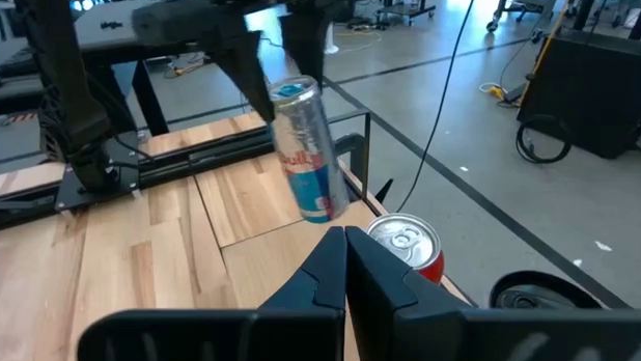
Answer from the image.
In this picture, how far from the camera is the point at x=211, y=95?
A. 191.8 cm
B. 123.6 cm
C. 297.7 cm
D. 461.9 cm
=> C
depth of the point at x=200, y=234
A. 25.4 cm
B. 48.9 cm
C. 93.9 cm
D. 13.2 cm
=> B
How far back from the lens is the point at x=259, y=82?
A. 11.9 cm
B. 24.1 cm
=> B
